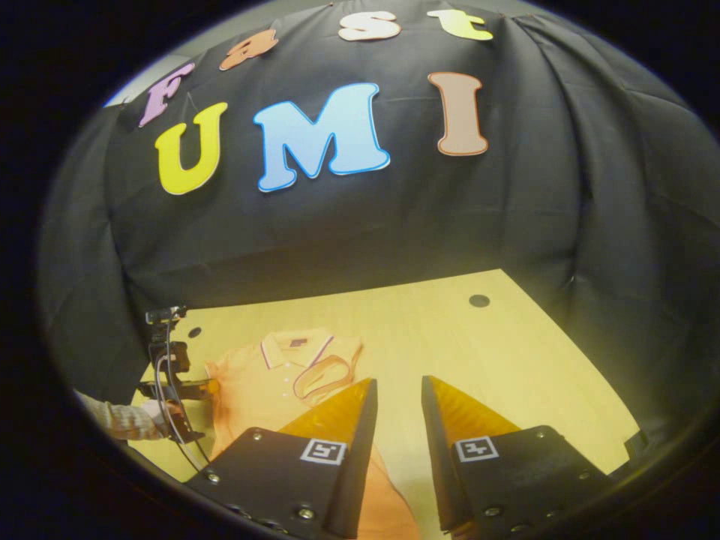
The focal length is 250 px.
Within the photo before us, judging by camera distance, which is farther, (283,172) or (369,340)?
(283,172)

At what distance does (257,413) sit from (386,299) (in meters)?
0.459

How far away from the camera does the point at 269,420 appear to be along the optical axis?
1.038 feet

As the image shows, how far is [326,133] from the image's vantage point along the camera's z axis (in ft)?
1.748

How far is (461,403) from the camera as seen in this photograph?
100mm

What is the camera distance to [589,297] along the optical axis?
17.87 inches

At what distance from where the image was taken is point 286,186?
0.600 meters

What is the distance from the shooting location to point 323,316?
623 mm

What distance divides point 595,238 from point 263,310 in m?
1.027

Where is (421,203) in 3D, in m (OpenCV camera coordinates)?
(0.157, -0.201, 0.599)

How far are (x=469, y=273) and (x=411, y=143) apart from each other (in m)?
0.466

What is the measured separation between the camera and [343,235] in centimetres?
65.3

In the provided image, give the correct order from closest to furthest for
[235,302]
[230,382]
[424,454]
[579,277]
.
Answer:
[424,454]
[230,382]
[579,277]
[235,302]

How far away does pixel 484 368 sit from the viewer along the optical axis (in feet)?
1.159

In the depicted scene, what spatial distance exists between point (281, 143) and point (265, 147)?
5.2 cm

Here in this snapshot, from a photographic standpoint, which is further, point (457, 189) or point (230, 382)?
point (457, 189)

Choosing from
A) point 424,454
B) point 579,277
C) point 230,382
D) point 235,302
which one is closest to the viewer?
point 424,454

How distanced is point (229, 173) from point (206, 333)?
1.788 feet

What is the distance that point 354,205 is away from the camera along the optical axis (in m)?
0.614

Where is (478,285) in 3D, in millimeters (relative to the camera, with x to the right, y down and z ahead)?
(334, 49, 617)

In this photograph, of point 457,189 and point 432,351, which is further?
point 457,189

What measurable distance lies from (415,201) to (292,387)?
572mm

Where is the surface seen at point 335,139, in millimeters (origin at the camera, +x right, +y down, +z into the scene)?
(-77, -382, 539)
